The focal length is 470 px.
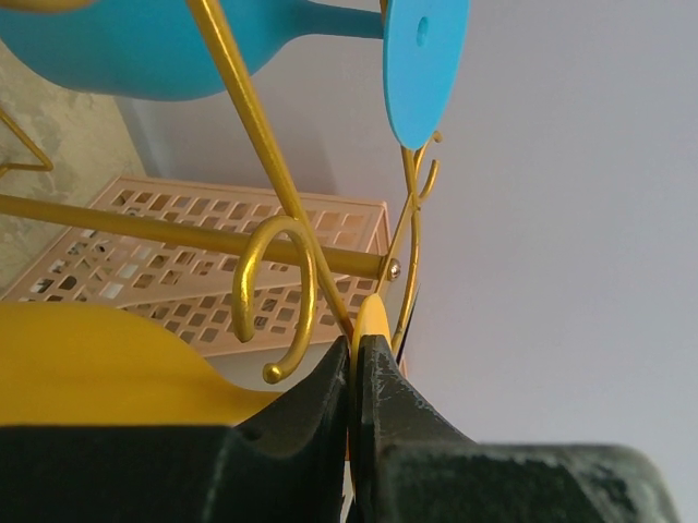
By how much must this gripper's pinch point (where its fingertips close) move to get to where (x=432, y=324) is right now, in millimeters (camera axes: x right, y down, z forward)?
(95, 48, 405)

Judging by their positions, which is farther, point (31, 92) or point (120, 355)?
point (31, 92)

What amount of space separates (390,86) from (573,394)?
1.791 feet

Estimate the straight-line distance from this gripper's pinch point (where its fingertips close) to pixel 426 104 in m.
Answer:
0.09

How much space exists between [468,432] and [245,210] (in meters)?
0.49

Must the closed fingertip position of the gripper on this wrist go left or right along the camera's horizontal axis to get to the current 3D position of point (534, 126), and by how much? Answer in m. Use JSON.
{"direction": "right", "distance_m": 0.142}

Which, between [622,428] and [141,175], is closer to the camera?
[141,175]

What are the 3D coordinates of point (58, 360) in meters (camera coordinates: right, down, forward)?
(-0.093, 0.032, 0.157)

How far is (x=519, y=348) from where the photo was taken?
1.744 ft

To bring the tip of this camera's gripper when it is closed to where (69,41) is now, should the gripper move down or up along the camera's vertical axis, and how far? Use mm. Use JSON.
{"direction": "up", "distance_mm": 108}

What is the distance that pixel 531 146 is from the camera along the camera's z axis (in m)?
0.37

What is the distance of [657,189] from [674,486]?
0.51m

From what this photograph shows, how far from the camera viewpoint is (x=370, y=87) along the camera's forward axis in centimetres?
38.3

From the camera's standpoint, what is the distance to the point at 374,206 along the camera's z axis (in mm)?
395

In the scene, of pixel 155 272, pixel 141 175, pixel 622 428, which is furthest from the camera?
pixel 622 428

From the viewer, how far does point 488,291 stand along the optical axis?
19.17 inches

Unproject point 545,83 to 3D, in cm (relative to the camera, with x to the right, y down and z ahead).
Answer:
(14.6, -13.2, 33.5)

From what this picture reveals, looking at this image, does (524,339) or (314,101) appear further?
(524,339)

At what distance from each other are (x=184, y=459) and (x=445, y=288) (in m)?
0.49

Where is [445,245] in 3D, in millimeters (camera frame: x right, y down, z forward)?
(98, -16, 465)

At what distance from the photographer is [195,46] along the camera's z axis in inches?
6.91

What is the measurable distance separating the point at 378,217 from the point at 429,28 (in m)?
0.24

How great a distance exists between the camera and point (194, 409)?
15.4 cm

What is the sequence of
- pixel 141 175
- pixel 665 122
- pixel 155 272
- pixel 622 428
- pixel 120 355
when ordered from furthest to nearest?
pixel 622 428, pixel 141 175, pixel 155 272, pixel 665 122, pixel 120 355

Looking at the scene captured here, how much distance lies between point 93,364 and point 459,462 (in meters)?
0.15

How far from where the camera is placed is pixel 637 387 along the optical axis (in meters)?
0.51

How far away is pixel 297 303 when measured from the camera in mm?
435
